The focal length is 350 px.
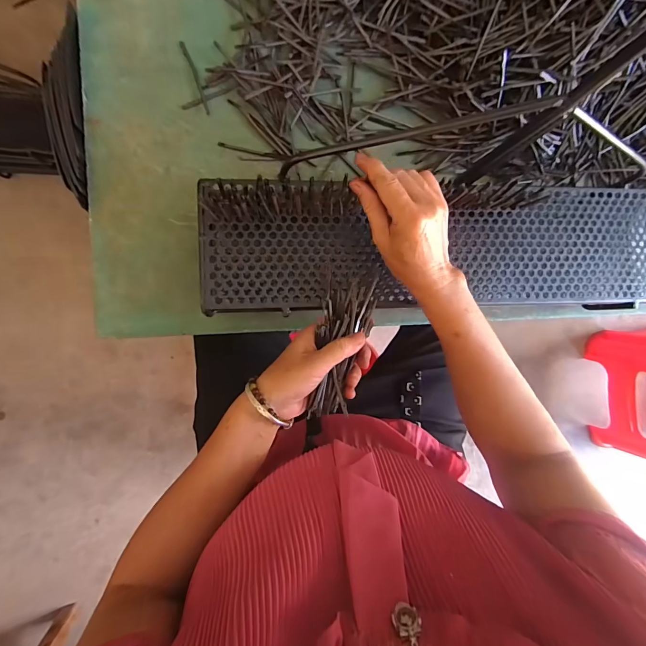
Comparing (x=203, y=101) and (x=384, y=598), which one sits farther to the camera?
(x=203, y=101)

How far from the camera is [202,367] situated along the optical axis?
1.825 ft

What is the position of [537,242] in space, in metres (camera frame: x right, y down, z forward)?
(0.319, -0.121, 0.513)

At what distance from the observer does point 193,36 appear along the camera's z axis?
0.447 metres

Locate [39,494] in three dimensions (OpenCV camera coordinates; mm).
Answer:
(-822, 495, 1058)

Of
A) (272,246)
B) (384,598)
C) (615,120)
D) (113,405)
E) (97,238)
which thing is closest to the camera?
(384,598)

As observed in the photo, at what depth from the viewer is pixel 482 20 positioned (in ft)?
1.451

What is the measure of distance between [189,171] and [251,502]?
39.4cm

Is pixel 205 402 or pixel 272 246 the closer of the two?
pixel 272 246

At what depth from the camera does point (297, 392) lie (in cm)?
34.1

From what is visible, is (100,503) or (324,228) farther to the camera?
(100,503)

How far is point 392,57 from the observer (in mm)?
457

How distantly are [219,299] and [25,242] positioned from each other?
941 millimetres

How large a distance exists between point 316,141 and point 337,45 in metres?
0.131

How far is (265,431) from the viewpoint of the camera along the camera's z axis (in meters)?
0.354

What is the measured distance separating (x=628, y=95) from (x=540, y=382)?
3.336 feet

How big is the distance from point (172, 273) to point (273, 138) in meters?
0.218

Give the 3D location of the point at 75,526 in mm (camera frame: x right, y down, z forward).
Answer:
(-718, 590, 1057)

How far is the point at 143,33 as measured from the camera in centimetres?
43.7

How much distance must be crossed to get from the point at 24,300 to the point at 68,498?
0.583m

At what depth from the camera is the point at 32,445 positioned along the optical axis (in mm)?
1026

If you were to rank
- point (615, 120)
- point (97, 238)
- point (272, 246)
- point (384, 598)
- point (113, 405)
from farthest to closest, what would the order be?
1. point (113, 405)
2. point (615, 120)
3. point (97, 238)
4. point (272, 246)
5. point (384, 598)

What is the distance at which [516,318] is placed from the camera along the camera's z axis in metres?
0.502
